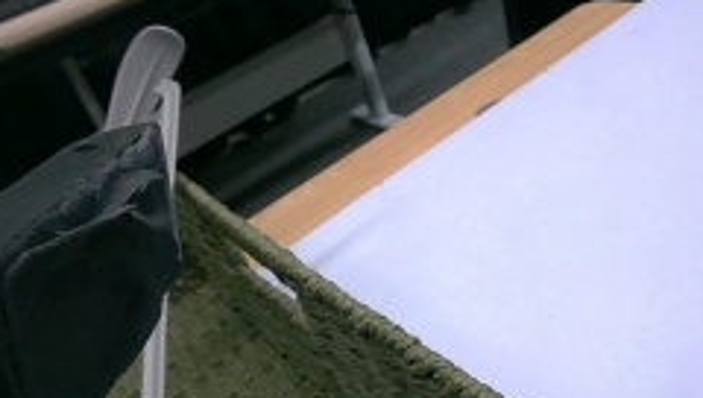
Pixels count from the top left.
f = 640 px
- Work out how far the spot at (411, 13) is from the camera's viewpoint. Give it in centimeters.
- about 260.6cm
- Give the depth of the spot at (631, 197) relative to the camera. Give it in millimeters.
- about 383mm
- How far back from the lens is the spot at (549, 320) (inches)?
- about 12.9in
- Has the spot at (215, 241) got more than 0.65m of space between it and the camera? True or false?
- false
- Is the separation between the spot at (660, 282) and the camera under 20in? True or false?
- true
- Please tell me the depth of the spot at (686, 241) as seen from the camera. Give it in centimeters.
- about 33.7cm
